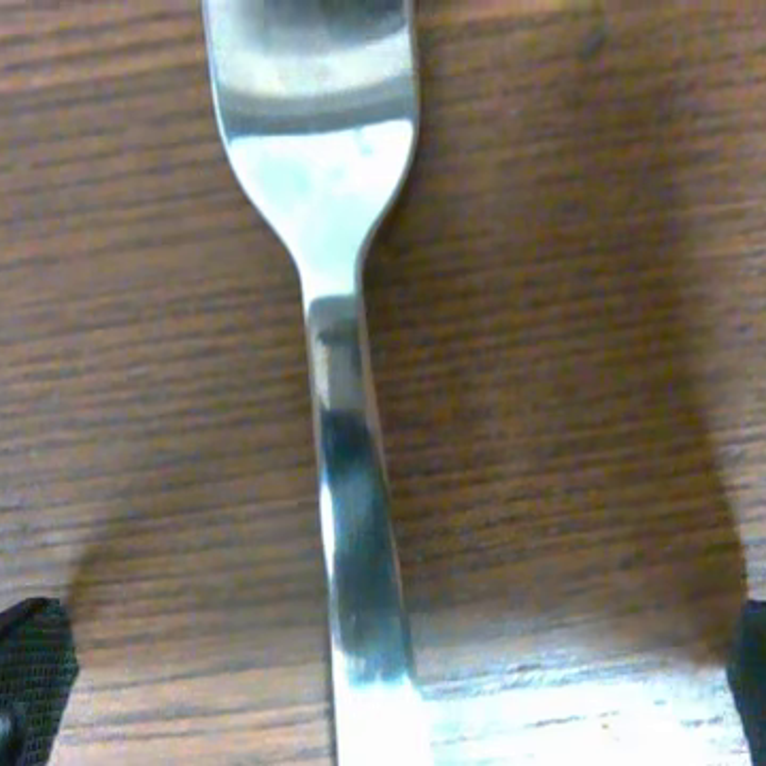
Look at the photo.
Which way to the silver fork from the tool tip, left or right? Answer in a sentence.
The side of the gripper that the silver fork is on is the left.

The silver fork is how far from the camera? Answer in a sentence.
Along the camera's viewing axis, the silver fork is 87 mm out.

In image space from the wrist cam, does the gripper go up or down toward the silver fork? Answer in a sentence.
As shown by the wrist cam, the gripper reaches the silver fork in aim by moving up.

